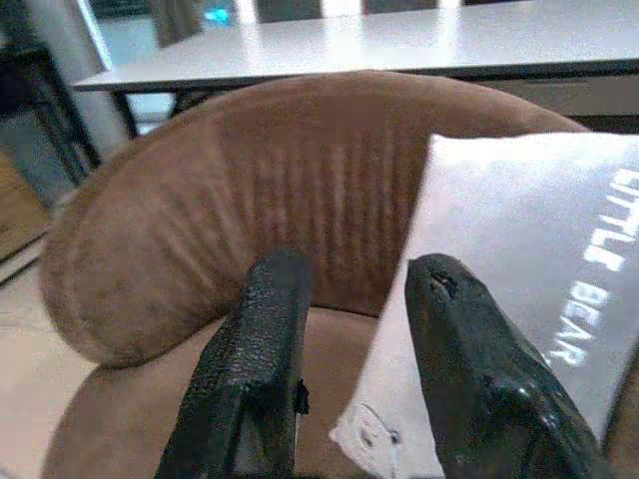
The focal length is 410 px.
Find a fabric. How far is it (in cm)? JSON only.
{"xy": [307, 165], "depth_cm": 65.3}
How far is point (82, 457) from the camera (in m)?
0.560
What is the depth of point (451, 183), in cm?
43.9
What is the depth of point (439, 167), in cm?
46.6
